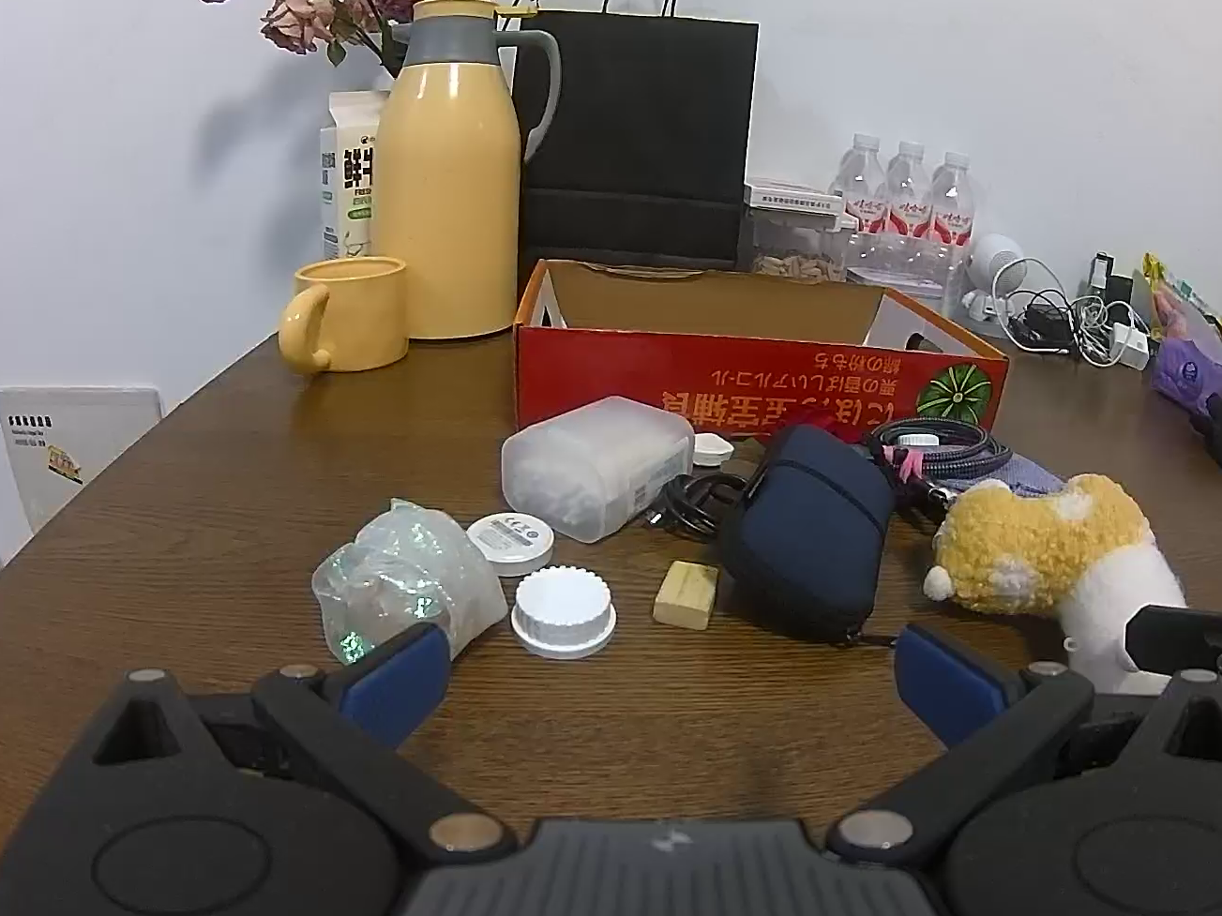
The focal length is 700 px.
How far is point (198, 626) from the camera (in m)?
0.240
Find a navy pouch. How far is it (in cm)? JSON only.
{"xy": [808, 532], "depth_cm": 28.5}
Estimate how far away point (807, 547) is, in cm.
27.8
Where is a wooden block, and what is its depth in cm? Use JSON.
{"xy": [686, 594], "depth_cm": 28.0}
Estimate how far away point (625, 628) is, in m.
0.276
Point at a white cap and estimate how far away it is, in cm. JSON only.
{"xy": [562, 613], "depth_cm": 25.6}
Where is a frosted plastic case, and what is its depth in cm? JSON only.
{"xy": [599, 463], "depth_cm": 32.1}
